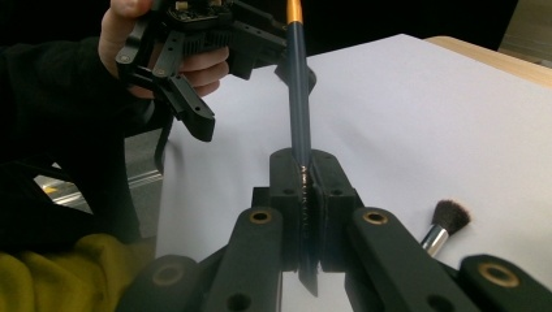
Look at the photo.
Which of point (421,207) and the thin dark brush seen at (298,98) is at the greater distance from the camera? Point (421,207)
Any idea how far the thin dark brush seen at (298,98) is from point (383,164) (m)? Roughly 0.221 meters
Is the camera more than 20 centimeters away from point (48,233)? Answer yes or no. Yes
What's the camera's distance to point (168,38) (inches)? Roughly 7.5 inches
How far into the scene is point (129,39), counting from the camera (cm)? Roughly 18.1 centimeters
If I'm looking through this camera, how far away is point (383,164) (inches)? Roughly 11.7 inches
